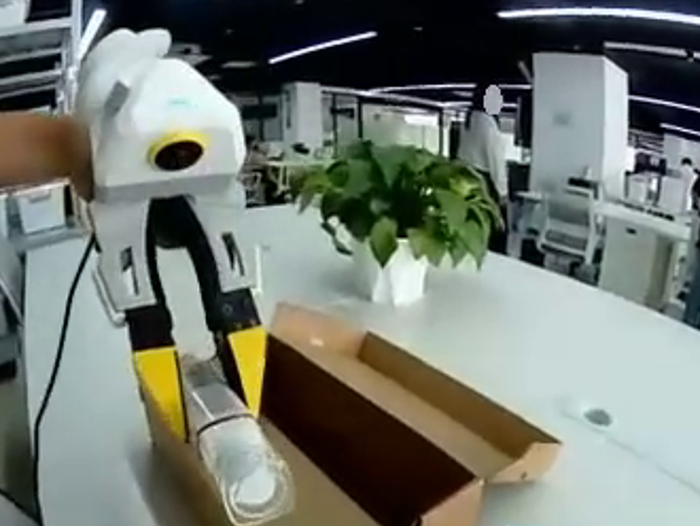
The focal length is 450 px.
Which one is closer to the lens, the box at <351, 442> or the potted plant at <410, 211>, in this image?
the box
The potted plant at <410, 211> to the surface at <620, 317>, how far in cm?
approx. 53 cm
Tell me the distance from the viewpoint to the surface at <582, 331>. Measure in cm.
approx. 75 cm
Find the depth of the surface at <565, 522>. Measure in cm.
approx. 32 cm
